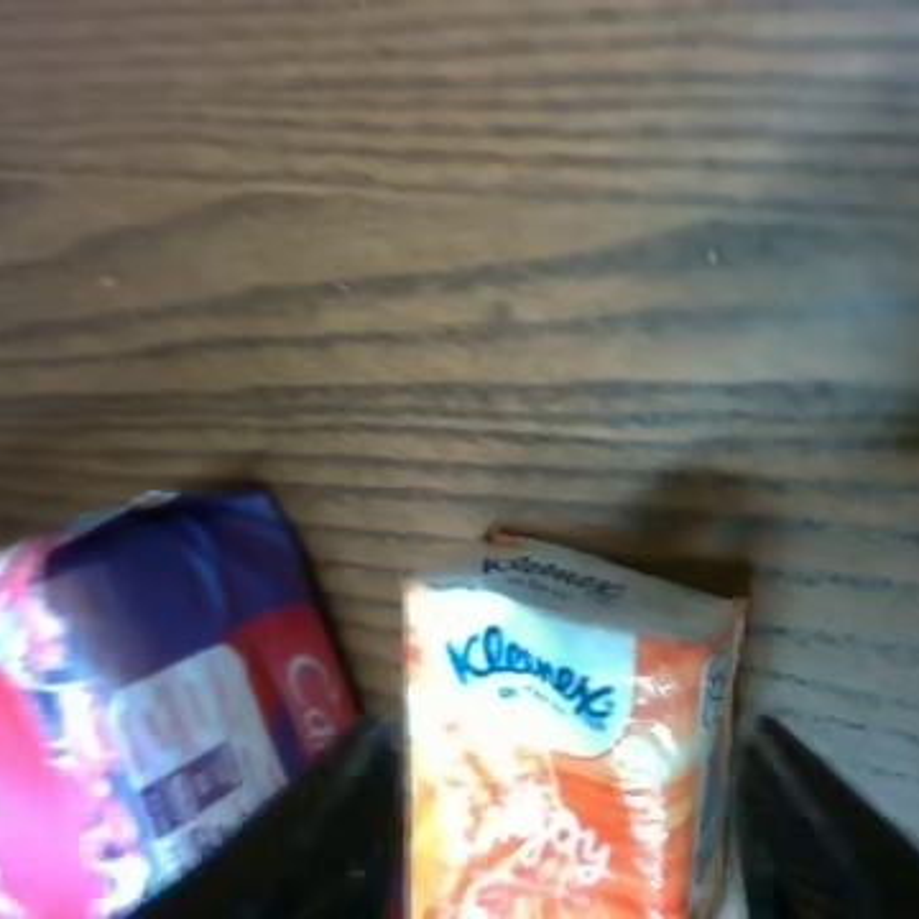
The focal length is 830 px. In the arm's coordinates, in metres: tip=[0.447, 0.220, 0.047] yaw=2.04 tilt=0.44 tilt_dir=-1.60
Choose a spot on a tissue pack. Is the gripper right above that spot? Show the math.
Tissue pack: at (567, 751)
Going straight down, the gripper lands at: (631, 663)
Error right in the picture ≈ -0.009 m
Error up in the picture ≈ -0.016 m
Picture right, in the arm's axes = (cos(yaw), sin(yaw)) = (cos(2.04), sin(2.04)) = (-0.452, 0.892)
Picture up, in the arm's axes = (-sin(yaw), cos(yaw)) = (-0.892, -0.452)
Move = error right * picture right + error up * picture up = -0.009 * (-0.452, 0.892) + (-0.016) * (-0.892, -0.452) = (0.018, -0.001) m
Goal = tip + move = (0.447, 0.220) + (0.018, -0.001) = (0.465, 0.219) m
Distance to move = sqrt(0.018^2 + (-0.001)^2) = 0.018 m
Lined up (within 0.02 m)? 0.018 < 0.02, so yes
